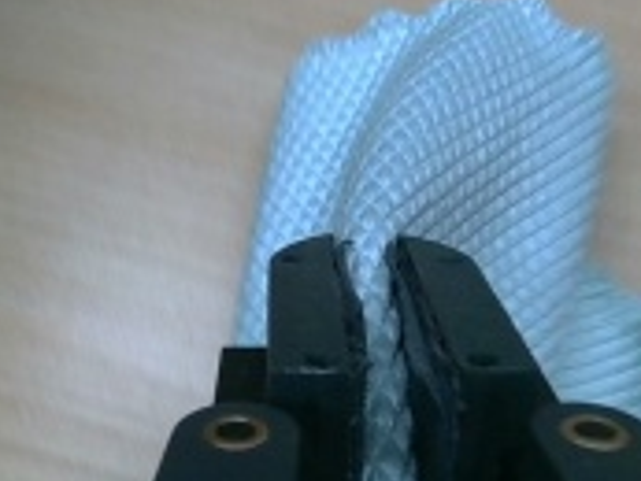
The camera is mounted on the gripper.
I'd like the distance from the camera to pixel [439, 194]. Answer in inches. From where the picture was taken, pixel [439, 194] is about 5.1 inches away.
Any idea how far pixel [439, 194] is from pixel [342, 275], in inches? A straight line from pixel [439, 194] to pixel [342, 275] would be 1.5 inches long.
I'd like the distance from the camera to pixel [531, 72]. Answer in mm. Looking through the camera, pixel [531, 72] is about 157 millimetres away.
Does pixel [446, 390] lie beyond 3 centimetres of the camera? Yes.
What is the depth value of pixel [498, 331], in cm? From the lens, pixel [498, 331] is about 8.2 centimetres away.
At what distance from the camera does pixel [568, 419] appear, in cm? The range from the camera to pixel [568, 419] is 7.1 centimetres.
